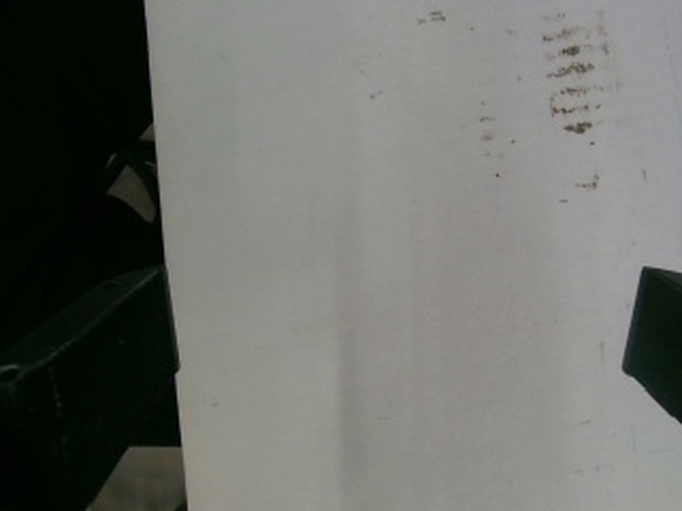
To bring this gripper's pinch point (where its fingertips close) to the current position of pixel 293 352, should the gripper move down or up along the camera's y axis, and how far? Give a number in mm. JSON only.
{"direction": "down", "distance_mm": 44}

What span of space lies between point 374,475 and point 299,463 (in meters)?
0.041

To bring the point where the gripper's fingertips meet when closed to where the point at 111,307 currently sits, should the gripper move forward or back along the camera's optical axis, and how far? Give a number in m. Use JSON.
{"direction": "back", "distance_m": 0.038}

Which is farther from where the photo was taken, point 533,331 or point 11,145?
point 11,145

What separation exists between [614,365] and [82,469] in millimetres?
273

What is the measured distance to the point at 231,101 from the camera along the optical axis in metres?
0.254

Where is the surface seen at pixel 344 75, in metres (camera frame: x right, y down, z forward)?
(0.002, -0.100, 0.256)

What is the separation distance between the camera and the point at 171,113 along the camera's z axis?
0.253 meters

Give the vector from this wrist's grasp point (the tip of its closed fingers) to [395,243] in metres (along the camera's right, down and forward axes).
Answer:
(0.018, -0.015, 0.143)

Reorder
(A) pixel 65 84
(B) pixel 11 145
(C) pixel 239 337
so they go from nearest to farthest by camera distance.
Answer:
1. (C) pixel 239 337
2. (B) pixel 11 145
3. (A) pixel 65 84

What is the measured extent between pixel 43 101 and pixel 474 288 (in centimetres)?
35.4

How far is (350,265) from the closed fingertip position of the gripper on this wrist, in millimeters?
142

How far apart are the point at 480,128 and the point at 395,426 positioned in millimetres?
173

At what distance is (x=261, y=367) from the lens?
0.251 metres

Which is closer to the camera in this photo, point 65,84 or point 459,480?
point 459,480

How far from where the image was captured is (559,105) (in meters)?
0.260

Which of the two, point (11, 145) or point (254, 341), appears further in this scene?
point (11, 145)

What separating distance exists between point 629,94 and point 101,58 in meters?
0.399

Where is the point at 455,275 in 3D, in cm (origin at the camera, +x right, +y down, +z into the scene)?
(6.3, 1.1, 25.5)

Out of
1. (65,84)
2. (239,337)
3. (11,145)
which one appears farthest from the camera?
(65,84)

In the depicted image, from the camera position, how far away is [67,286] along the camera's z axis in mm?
349

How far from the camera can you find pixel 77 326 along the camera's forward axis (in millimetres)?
69

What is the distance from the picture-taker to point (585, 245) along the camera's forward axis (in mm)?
258

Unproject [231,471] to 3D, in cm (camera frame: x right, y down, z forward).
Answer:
(-5.9, 11.7, 24.9)

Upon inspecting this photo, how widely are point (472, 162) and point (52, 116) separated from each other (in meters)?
0.326

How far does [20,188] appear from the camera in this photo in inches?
13.25

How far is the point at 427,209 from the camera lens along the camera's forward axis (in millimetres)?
256
